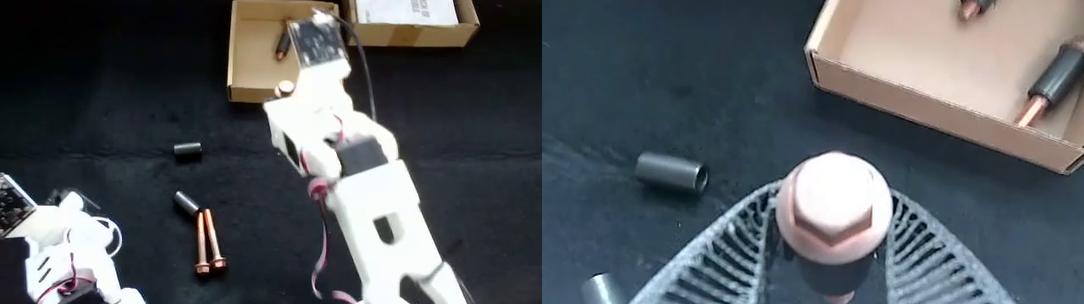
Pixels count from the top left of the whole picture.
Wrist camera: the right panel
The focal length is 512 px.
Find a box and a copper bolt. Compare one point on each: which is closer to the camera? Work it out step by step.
Box: at (940, 104), depth: about 25.6 cm
Copper bolt: at (830, 211), depth: about 10.6 cm
Comparison: 10.6 < 25.6
Answer: copper bolt
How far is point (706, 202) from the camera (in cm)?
27.8
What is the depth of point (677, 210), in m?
0.277
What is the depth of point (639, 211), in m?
0.277
